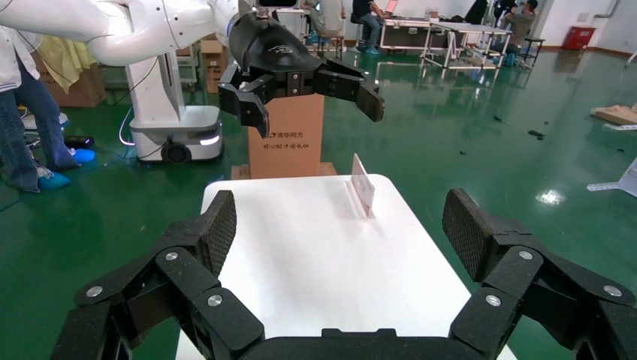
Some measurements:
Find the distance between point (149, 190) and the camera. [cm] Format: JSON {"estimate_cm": 221.4}
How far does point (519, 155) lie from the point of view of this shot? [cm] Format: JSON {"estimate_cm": 275.5}
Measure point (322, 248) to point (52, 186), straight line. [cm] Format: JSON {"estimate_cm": 228.3}
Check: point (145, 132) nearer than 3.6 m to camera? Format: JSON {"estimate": true}
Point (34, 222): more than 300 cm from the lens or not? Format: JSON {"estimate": false}
